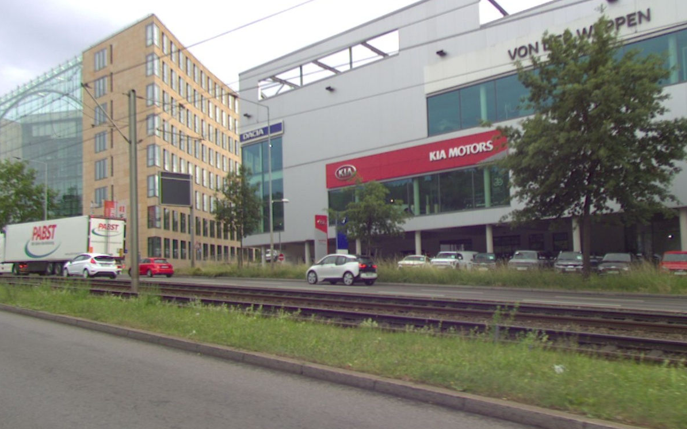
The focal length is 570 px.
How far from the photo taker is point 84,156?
253 ft

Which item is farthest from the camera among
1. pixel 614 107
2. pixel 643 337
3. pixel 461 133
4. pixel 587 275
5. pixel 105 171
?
pixel 105 171

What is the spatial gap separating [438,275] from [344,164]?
2065cm

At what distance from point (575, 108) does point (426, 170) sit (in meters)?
19.4

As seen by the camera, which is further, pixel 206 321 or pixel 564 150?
pixel 564 150

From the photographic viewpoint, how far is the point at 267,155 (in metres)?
38.8

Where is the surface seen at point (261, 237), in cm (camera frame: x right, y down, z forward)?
(-759, 214, 5437)

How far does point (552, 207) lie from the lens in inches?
1007

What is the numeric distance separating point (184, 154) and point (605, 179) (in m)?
62.7

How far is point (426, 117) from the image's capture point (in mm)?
42239

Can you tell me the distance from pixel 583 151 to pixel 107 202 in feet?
208

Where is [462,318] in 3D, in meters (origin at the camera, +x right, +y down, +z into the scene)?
(2.58, 2.18, 12.20)

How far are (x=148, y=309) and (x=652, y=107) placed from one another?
1853cm

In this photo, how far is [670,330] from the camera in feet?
32.2

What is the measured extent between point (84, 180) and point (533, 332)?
252 ft

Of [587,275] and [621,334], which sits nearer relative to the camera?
[621,334]

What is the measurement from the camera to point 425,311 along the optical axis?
13542 mm

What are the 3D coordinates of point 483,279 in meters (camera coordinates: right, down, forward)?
(6.62, 2.97, 26.71)

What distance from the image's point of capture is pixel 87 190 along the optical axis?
251 feet

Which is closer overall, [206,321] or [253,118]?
[206,321]

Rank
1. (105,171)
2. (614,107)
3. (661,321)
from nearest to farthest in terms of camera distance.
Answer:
1. (661,321)
2. (614,107)
3. (105,171)

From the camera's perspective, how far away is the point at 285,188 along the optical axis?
5249 centimetres

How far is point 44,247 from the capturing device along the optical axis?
142 ft
